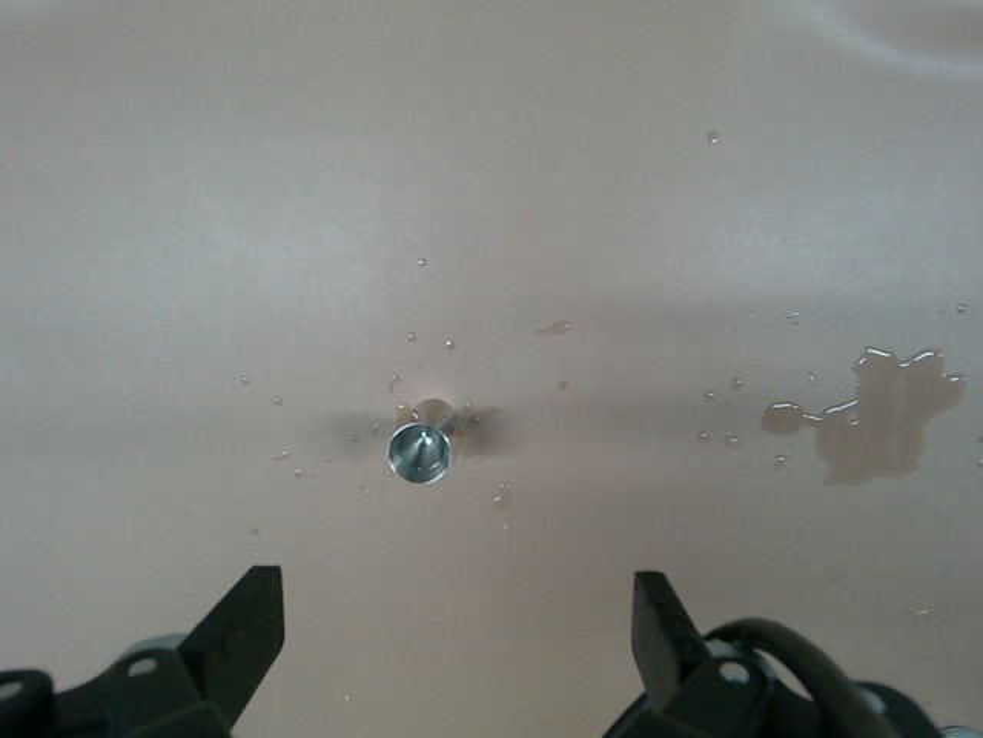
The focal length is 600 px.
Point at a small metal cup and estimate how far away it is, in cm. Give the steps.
Location: (420, 454)
Endpoints: (387, 453), (450, 453)
Apparent span = 450 - 387 = 63 px
Physical span ≈ 4.8 cm
Distance from the camera = focal length × physical span / apparent span = 600 × 4.8 / 63 = 45.7 cm
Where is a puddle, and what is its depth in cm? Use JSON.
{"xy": [874, 429], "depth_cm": 57.5}
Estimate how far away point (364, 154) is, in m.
0.53
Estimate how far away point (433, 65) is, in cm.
51.7
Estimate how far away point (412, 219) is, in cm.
53.7
